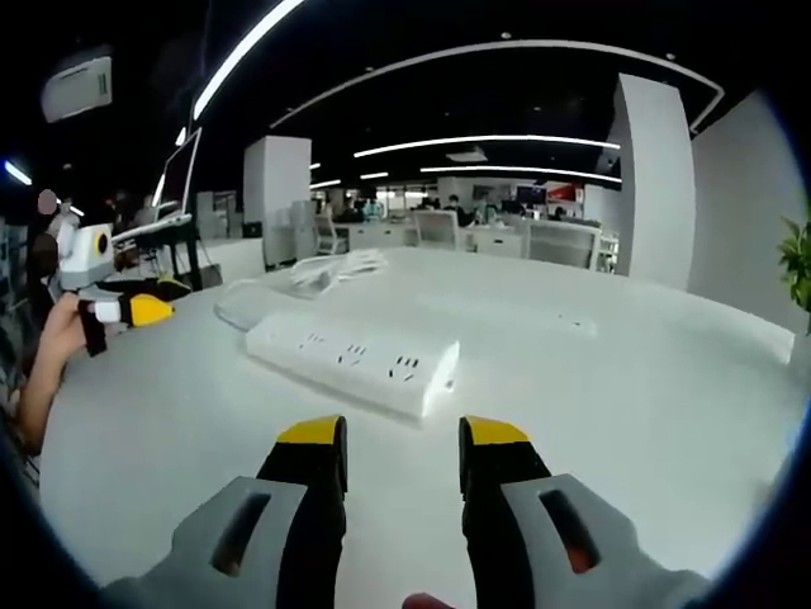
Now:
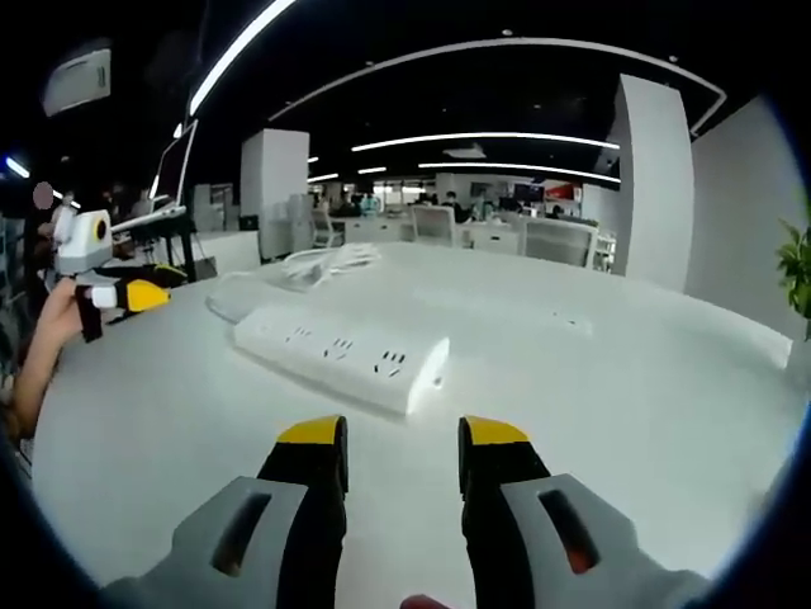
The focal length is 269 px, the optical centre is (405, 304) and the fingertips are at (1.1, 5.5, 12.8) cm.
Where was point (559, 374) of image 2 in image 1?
[564, 375]
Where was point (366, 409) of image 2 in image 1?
[381, 413]
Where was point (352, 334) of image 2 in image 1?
[365, 340]
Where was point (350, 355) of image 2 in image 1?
[364, 361]
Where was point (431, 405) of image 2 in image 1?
[443, 408]
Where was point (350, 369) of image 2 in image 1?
[365, 375]
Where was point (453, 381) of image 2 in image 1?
[463, 384]
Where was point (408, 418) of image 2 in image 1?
[422, 421]
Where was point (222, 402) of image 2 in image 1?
[236, 410]
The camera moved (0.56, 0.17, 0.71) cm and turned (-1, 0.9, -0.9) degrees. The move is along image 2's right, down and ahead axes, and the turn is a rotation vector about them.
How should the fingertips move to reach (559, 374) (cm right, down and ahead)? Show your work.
Match in image 1: (564, 375)
Lens distortion: too large to triangulate
Depth ~ 22.0 cm
Right of the camera ~ 14.7 cm
Down from the camera ~ 6.7 cm
Offset = (right, down, depth) - fingertips = (14.7, 6.7, 22.0) - (1.1, 5.5, 12.8) = (13.6, 1.2, 9.2) cm
Between the fingers? no
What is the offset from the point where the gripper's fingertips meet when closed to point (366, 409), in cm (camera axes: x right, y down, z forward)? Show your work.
Match in image 1: (381, 413)
Lens distortion: small
Without the rotation = (381, 413) rotated by (1, -0.9, 0.9) degrees = (375, 407)
Disparity in x = 375 - 366 = 9 px, too small to triangulate
Depth ~ 19.2 cm
Right of the camera ~ -2.9 cm
Down from the camera ~ 8.0 cm
Offset = (right, down, depth) - fingertips = (-2.9, 8.0, 19.2) - (1.1, 5.5, 12.8) = (-4.0, 2.5, 6.4) cm
Between the fingers? no
